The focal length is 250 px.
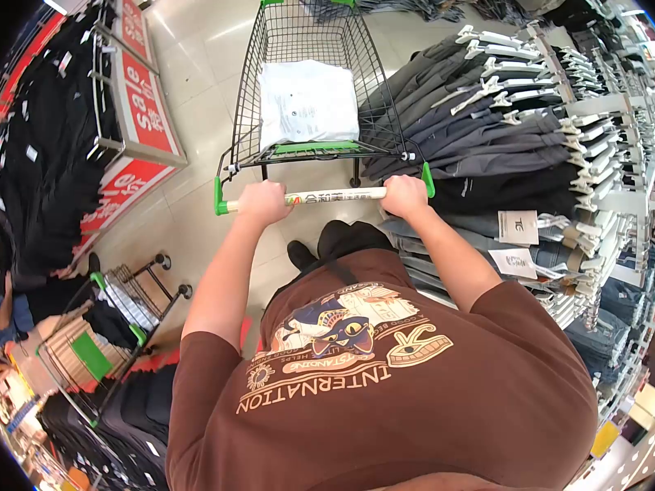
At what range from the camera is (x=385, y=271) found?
0.583 metres

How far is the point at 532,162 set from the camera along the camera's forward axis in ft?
1.146

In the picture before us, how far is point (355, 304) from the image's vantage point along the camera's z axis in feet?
1.213

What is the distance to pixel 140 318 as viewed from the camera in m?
0.823

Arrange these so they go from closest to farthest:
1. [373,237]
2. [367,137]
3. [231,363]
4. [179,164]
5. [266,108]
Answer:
[231,363] → [373,237] → [266,108] → [367,137] → [179,164]

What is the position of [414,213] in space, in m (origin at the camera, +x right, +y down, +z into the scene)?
(0.184, -0.069, 0.509)

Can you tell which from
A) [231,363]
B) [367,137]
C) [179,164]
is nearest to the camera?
[231,363]

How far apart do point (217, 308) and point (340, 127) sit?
838mm

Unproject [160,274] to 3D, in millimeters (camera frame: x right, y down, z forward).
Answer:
(-1011, 170, 1270)

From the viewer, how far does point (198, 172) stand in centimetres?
137.0

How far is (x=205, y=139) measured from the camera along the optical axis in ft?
4.411

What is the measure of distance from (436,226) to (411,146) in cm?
35.4

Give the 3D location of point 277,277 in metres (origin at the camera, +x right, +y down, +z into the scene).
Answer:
(-0.280, 0.177, 1.382)

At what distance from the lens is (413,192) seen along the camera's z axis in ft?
1.707

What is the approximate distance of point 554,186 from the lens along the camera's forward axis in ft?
1.058

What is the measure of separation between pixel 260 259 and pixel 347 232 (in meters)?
0.797

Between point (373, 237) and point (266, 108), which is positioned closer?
point (373, 237)

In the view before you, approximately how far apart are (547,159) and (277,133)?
850 millimetres

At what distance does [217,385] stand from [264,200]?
34.5cm

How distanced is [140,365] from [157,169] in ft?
3.438

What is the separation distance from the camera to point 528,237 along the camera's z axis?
416 millimetres

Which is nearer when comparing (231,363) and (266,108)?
(231,363)
